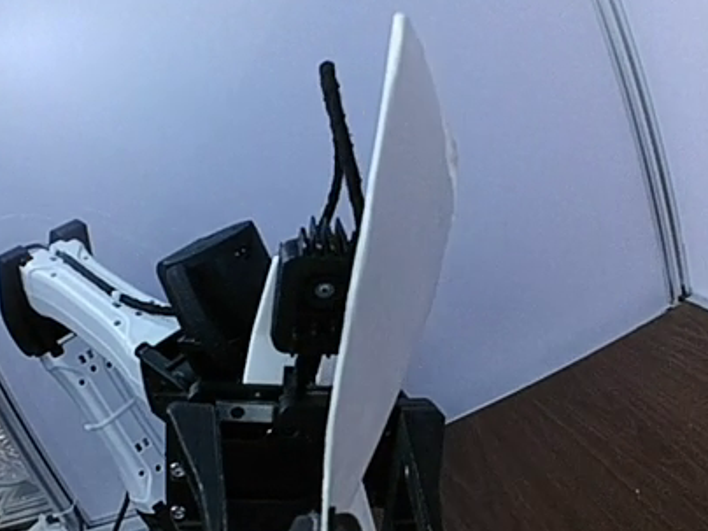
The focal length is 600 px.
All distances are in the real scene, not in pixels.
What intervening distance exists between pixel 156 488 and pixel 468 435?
400 millimetres

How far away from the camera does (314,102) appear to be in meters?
0.72

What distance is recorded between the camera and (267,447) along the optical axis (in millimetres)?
252

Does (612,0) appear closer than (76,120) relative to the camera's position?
No

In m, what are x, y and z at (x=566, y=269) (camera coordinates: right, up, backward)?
(0.313, -0.008, -0.838)

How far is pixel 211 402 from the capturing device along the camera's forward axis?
9.97 inches

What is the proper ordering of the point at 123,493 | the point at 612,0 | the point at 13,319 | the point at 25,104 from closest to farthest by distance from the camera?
the point at 13,319 → the point at 25,104 → the point at 612,0 → the point at 123,493

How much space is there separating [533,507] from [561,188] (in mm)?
442

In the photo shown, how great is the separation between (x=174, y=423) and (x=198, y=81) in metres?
0.56

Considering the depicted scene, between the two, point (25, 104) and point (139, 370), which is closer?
point (139, 370)

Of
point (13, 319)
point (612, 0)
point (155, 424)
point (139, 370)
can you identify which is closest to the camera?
point (139, 370)

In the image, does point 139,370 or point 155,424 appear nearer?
point 139,370

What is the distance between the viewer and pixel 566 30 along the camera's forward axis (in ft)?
2.49

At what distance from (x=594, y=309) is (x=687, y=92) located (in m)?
0.35

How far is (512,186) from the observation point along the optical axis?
794 millimetres

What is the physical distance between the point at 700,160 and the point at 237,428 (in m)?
0.74

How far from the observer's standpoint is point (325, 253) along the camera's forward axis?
0.22 meters

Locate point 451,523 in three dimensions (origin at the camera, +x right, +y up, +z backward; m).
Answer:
(0.109, -0.284, -0.610)

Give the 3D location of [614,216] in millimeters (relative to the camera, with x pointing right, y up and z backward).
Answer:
(392, 69, -837)

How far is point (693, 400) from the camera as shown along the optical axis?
624 millimetres

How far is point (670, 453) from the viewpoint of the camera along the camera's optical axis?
22.27 inches

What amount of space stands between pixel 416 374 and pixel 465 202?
0.814 ft

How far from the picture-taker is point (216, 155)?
0.71 m
